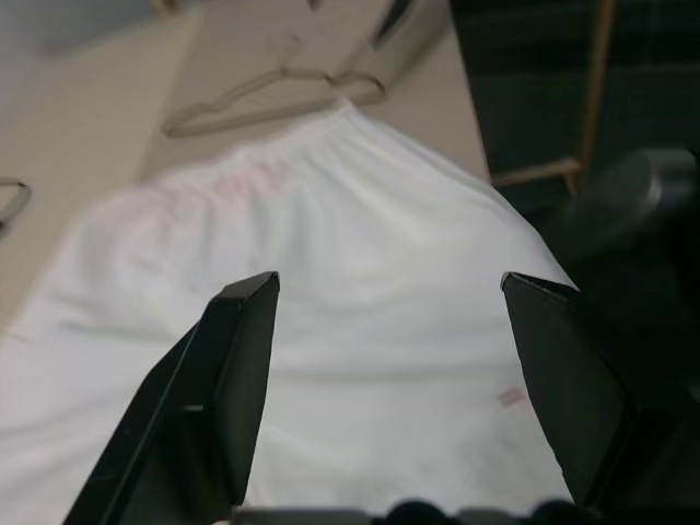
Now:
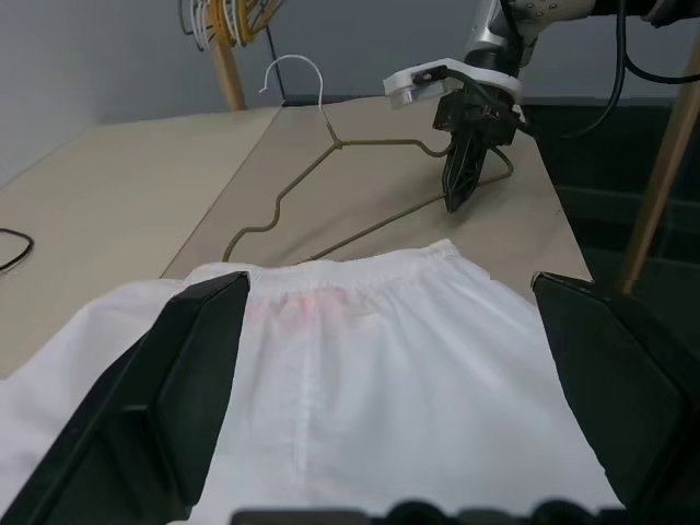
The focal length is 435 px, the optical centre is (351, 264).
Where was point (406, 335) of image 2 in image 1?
[316, 189]
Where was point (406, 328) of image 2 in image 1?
[315, 184]
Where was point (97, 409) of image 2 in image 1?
on the gripper
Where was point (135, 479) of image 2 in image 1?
on the gripper
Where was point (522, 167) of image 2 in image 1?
out of view
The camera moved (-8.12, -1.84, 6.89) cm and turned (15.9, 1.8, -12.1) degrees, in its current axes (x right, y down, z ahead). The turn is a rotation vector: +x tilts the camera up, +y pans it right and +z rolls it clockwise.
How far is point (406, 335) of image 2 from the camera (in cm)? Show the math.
In image 1: (316, 189)
Lens distortion: small
Corrected for the turn = (316, 189) rotated by (-15.9, -1.8, 12.1) degrees = (306, 303)
Disparity in x = 306 - 406 = -100 px
Pixels from centre = 306 - 351 = -45 px
Depth = (focal length · move right - pixels from centre · move ahead) / disparity = (435 · (-8.12) - (-45) · 6.89) / (-100) = (-3532.2 - (-310.05)) / (-100) = -3222.15 / (-100) = 32.2 cm
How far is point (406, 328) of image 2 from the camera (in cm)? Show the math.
In image 1: (315, 184)
Lens distortion: small
Corrected for the turn = (315, 184) rotated by (-15.9, -1.8, 12.1) degrees = (307, 298)
Disparity in x = 307 - 406 = -99 px
Pixels from centre = 307 - 351 = -44 px
Depth = (focal length · move right - pixels from centre · move ahead) / disparity = (435 · (-8.12) - (-44) · 6.89) / (-99) = (-3532.2 - (-303.16)) / (-99) = -3229.04 / (-99) = 32.6 cm
